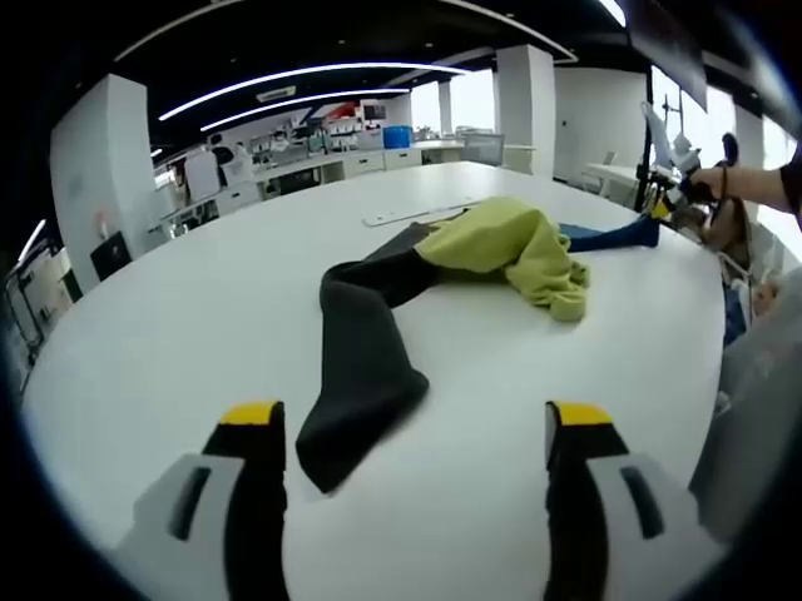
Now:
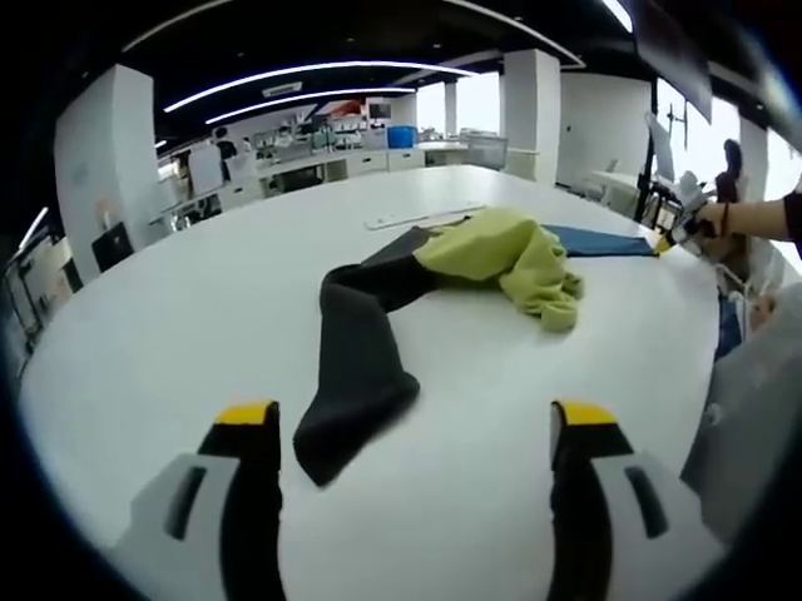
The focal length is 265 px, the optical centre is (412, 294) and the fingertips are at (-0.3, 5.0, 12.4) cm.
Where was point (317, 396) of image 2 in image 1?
[321, 397]
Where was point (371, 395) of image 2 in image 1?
[376, 394]
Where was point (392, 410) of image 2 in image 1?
[400, 409]
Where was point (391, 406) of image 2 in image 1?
[398, 405]
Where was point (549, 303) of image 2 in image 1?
[558, 293]
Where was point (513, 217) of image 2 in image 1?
[515, 207]
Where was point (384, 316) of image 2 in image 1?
[388, 311]
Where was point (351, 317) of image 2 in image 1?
[354, 314]
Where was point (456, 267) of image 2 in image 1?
[460, 260]
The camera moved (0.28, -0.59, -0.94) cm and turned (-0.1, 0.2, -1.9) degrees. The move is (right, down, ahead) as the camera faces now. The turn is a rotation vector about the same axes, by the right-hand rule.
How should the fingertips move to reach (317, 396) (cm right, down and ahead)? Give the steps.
In image 1: (321, 397)
Lens distortion: small
With the camera's turn undone = (321, 397) rotated by (0.1, -0.2, 1.9) degrees = (317, 394)
Parallax in y = 394 − 396 = -2 px, too small to triangulate
Depth by eye ≈ 19.2 cm
Right of the camera ≈ -7.6 cm
Down from the camera ≈ 8.2 cm
Offset = (right, down, depth) − fingertips = (-7.6, 8.2, 19.2) − (-0.3, 5.0, 12.4) = (-7.3, 3.2, 6.8) cm
Would closing now pinch that exact spot? no
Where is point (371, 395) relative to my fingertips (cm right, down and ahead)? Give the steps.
In image 1: (376, 394)
Lens distortion: small
With the camera's turn undone = (376, 394) rotated by (0.1, -0.2, 1.9) degrees = (372, 392)
Parallax in y = 392 − 395 = -3 px, too small to triangulate
Depth by eye ≈ 18.3 cm
Right of the camera ≈ -3.0 cm
Down from the camera ≈ 7.4 cm
Offset = (right, down, depth) − fingertips = (-3.0, 7.4, 18.3) − (-0.3, 5.0, 12.4) = (-2.7, 2.4, 5.9) cm
Would closing now pinch that exact spot? no
